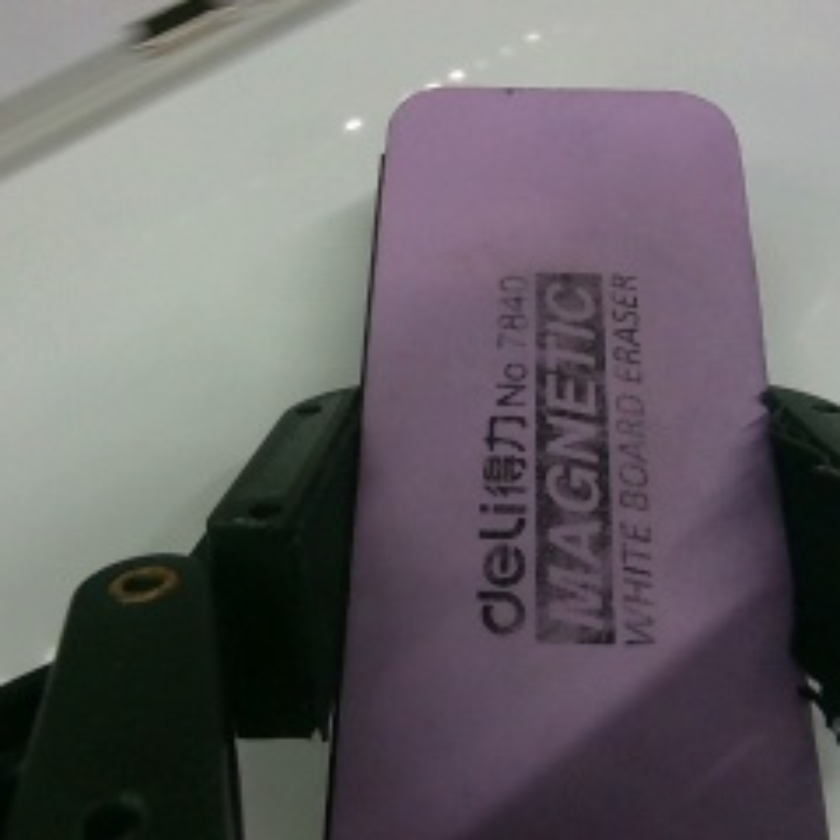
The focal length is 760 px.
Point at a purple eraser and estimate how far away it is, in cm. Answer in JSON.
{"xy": [572, 677], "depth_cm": 7.6}
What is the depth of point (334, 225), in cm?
13.9
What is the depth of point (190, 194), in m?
0.143
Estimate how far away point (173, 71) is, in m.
0.153
